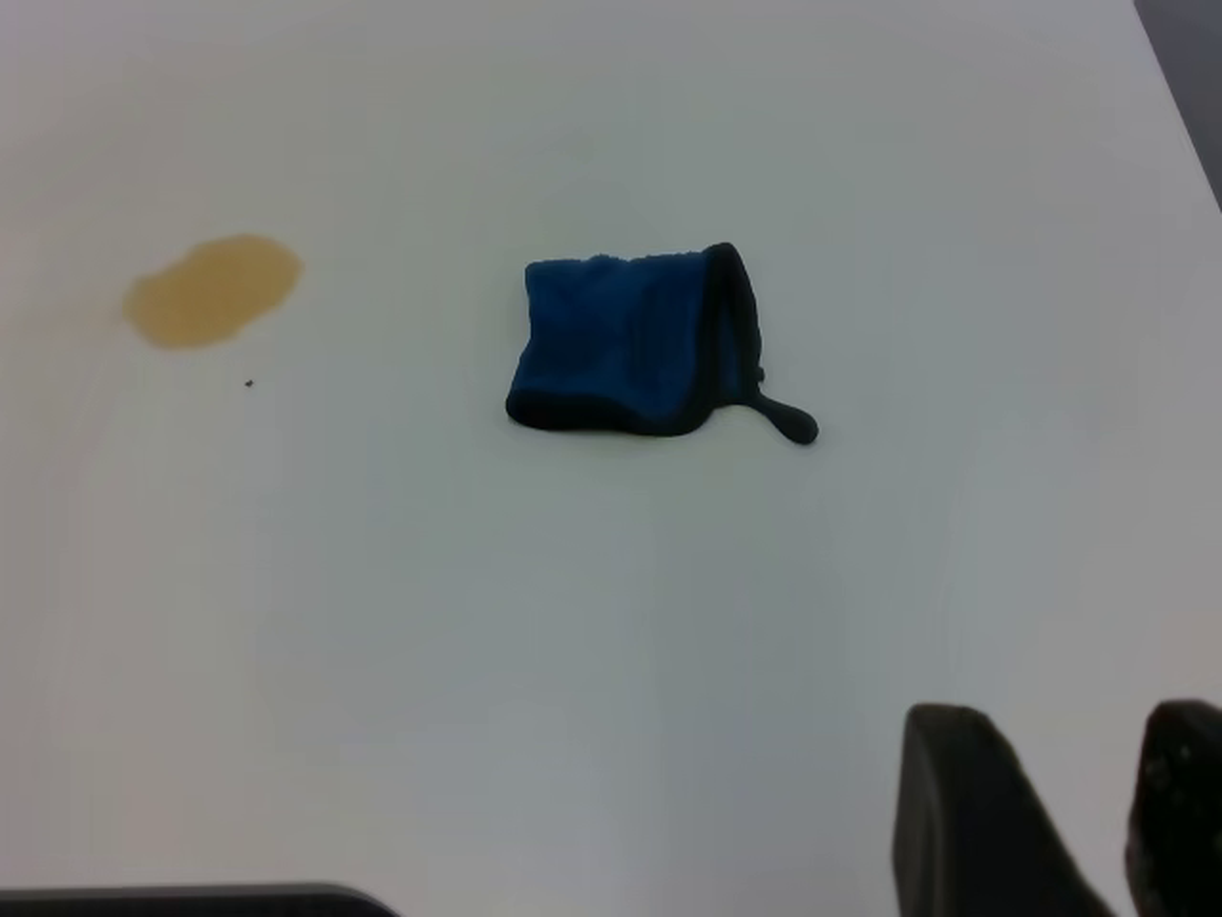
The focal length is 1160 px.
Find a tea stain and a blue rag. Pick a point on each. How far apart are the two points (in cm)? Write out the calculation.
Tea stain: pixel (212, 291), depth ≈ 61.9 cm
Blue rag: pixel (631, 344), depth ≈ 57.4 cm
Gap across the image ≈ 22.3 cm
Depth gap = 61.9 − 57.4 = 4.5 cm
Straight-line distance = √(gap across the image² + depth gap²) = √(22.3² + 4.5²) = 22.7 cm
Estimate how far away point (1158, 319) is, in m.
0.595
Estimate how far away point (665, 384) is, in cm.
56.3
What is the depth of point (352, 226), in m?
0.643
